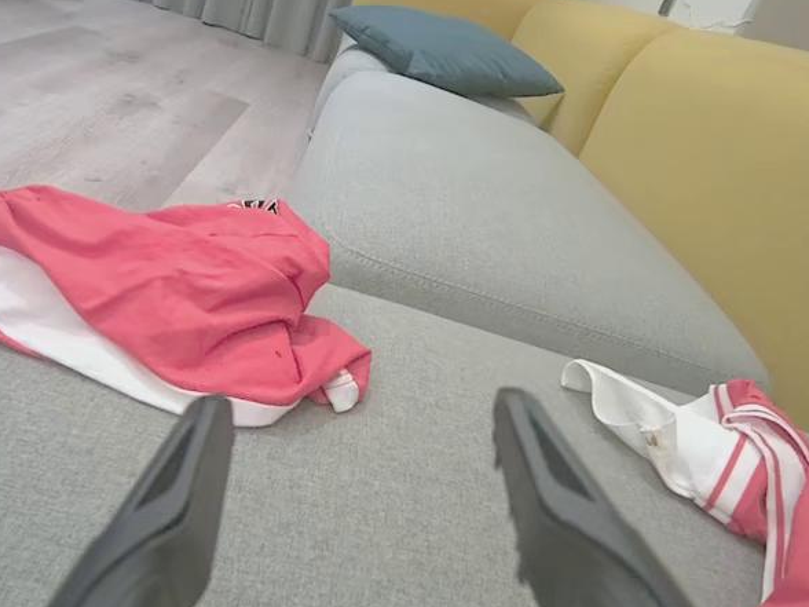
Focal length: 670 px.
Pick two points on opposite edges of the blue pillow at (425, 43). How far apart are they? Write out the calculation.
Real span ≈ 64.8 cm
Edge pixels: (330, 12), (561, 89)
Span in pixels = √((561 - 330)² + (89 - 12)²) = 243 px
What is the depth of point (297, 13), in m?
3.408
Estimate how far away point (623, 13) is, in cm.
177.6
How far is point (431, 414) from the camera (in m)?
0.350
